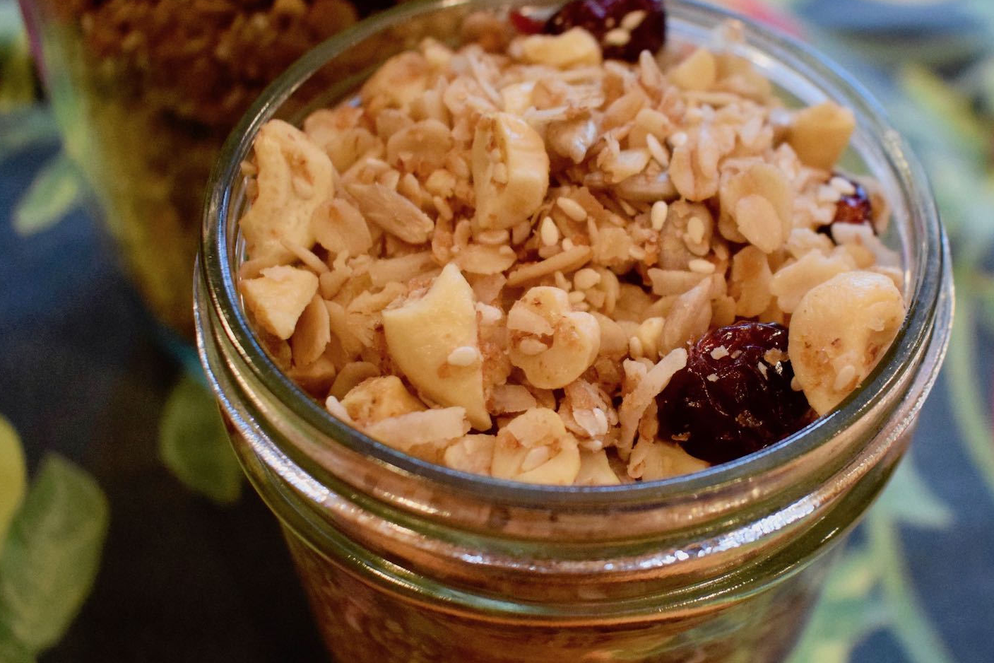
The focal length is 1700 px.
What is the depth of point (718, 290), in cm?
18.6
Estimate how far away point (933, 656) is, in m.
0.243
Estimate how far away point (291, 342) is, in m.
0.184
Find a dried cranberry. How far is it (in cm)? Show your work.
Position in the image: (732, 393)
Opposite edges: (676, 441), (788, 346)
Apparent size = √((788 - 676)² + (441 - 346)²) = 147 px
Real size ≈ 1.5 cm
Depth = focal length × real size / apparent size = 1700 × 1.5 / 147 = 17.3 cm
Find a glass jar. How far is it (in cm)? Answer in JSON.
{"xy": [563, 584], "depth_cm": 17.1}
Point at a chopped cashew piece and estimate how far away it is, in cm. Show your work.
Position in the image: (440, 345)
Opposite edges: (427, 288), (475, 427)
Apparent size = √((475 - 427)² + (427 - 288)²) = 147 px
Real size ≈ 1.5 cm
Depth = focal length × real size / apparent size = 1700 × 1.5 / 147 = 17.3 cm
